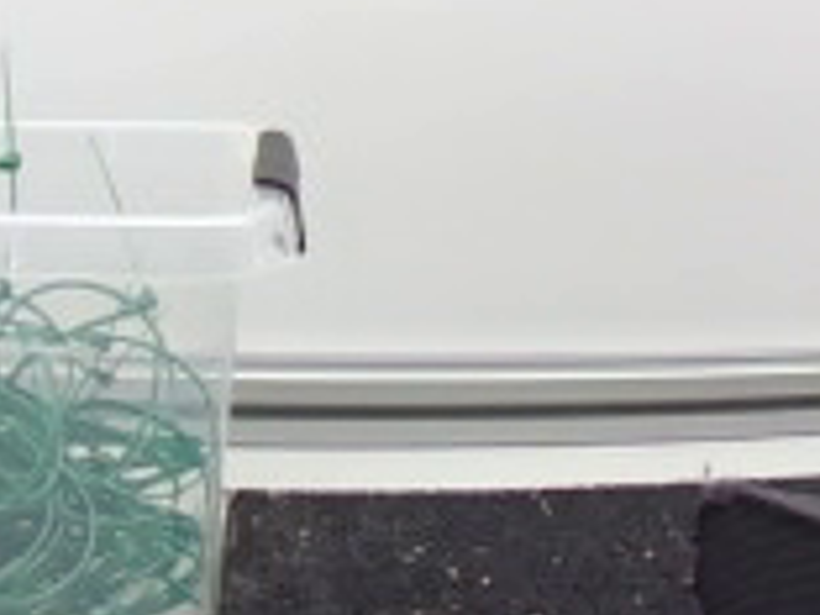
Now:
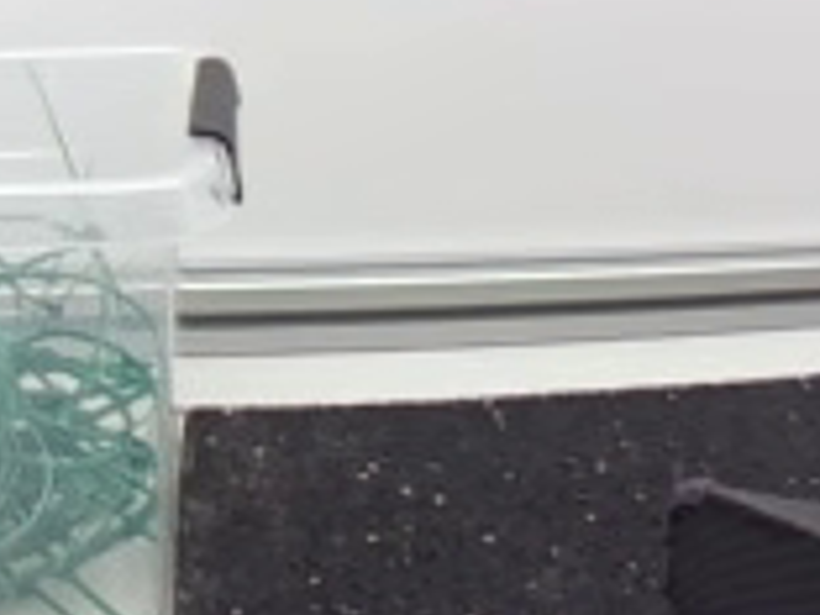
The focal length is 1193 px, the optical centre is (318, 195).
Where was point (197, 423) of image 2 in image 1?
[241, 504]
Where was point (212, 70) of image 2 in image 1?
[274, 140]
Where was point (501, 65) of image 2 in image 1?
[554, 161]
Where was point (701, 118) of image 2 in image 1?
[750, 218]
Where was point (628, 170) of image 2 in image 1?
[677, 270]
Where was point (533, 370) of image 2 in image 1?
[579, 464]
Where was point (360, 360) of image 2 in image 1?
[405, 450]
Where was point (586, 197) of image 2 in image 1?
[634, 295]
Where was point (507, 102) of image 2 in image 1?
[558, 198]
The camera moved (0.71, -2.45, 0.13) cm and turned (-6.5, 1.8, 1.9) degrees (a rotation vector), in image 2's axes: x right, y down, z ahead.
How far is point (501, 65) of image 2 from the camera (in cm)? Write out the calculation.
Match in image 1: (554, 161)
Lens distortion: small
Without the rotation = (554, 161) rotated by (6.5, -1.8, -1.9) degrees = (514, 18)
Disparity in y = 18 - 65 = -47 px
Pixels from centre = 18 - 195 = -177 px
Depth = (focal length * move down - pixels from centre * move ahead) / disparity = (1193 * (-2.45) - (-177) * 0.13) / (-47) = (-2922.85 - (-23.01)) / (-47) = -2899.84 / (-47) = 61.7 cm
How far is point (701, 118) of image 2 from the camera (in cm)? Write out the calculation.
Match in image 1: (750, 218)
Lens distortion: too large to triangulate
Depth ~ 64.1 cm
